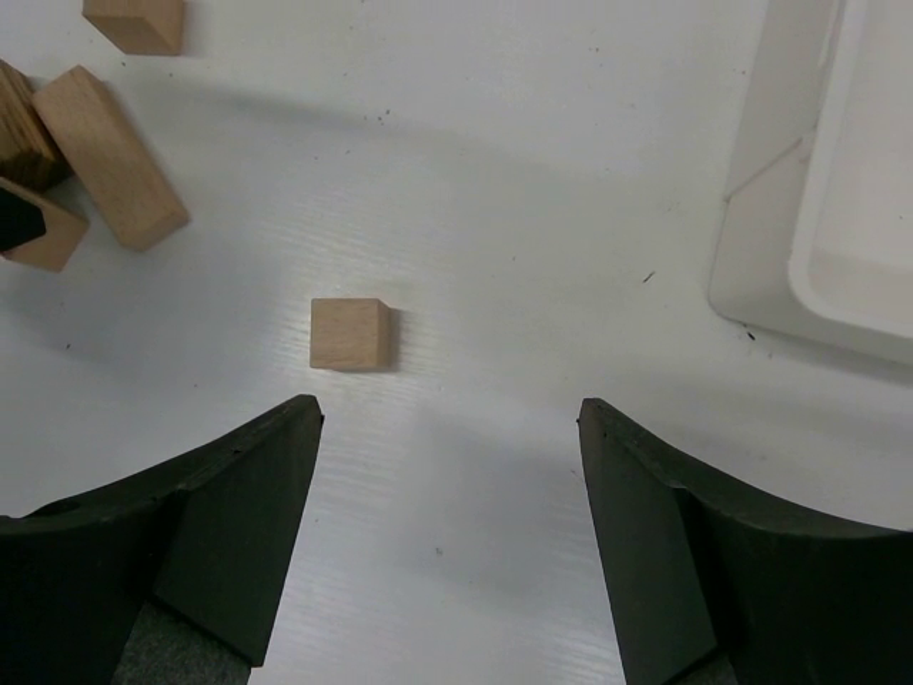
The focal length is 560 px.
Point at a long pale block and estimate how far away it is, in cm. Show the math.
Position in the image: (80, 113)
Opposite edges: (57, 78), (161, 239)
Size in the image = √((161 − 57)² + (239 − 78)²) = 192 px
Actual size ≈ 9.1 cm
Distance = focal length × actual size ÷ size in the image = 560 × 9.1 ÷ 192 = 26.5 cm
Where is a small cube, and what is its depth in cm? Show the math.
Position in the image: (350, 328)
Opposite edges: (350, 298), (350, 370)
Size in the image = 370 − 298 = 72 px
Actual size ≈ 3.0 cm
Distance = focal length × actual size ÷ size in the image = 560 × 3.0 ÷ 72 = 23.3 cm
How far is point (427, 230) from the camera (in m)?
0.269
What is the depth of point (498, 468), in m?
0.258
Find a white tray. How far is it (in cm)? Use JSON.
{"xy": [842, 92], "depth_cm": 17.3}
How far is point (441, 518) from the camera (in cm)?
25.7
